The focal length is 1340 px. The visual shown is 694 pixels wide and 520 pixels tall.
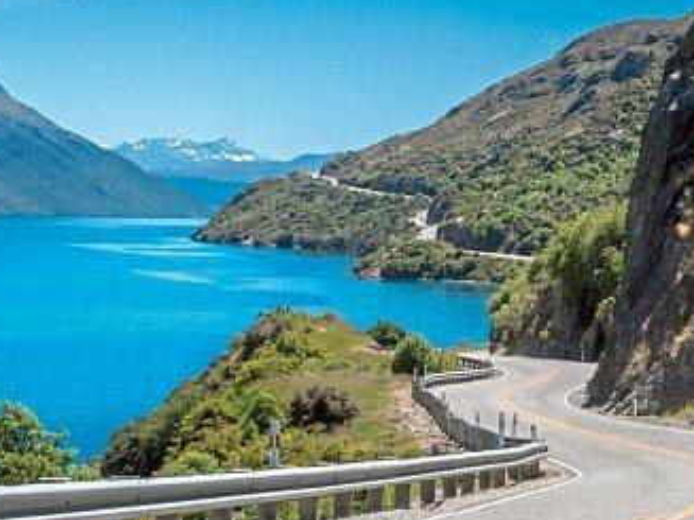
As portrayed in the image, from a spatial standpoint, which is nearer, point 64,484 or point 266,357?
point 64,484

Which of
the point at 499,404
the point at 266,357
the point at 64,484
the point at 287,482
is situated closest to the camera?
the point at 64,484

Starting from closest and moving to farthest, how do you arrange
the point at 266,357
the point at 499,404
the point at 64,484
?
the point at 64,484 → the point at 499,404 → the point at 266,357

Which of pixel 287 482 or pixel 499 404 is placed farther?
pixel 499 404

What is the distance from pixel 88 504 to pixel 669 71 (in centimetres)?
5463

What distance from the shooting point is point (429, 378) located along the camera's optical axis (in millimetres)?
55182

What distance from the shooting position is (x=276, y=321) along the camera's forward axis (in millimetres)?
74570

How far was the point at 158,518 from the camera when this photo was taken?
1257 centimetres

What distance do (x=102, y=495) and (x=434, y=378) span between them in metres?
44.8

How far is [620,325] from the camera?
55.6 metres

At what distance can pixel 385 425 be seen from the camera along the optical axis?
43671 mm

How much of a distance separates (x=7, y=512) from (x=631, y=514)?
33.8ft

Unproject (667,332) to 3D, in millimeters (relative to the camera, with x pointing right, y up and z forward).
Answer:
(12216, -2749, 50284)

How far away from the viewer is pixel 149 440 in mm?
53169

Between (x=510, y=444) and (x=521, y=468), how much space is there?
2.52 m

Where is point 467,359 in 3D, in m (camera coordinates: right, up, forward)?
(6.60, -5.44, 72.37)

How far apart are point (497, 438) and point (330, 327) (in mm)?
47730

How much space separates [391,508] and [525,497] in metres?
2.17

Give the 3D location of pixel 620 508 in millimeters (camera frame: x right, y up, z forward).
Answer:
(3959, -3592, 19044)

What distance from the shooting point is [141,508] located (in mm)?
11872

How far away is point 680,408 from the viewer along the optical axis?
44.8 meters

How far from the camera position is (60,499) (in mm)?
10779
